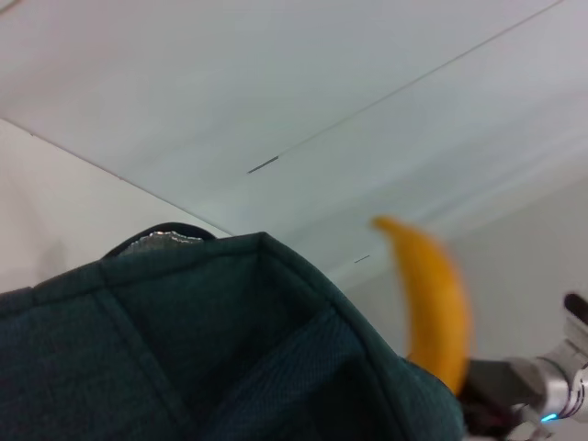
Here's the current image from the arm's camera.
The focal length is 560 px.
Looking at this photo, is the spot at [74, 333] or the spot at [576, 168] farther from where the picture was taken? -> spot at [576, 168]
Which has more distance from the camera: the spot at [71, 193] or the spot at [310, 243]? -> spot at [310, 243]
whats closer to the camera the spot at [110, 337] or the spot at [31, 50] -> spot at [110, 337]
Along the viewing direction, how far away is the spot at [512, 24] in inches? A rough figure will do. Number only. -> 23
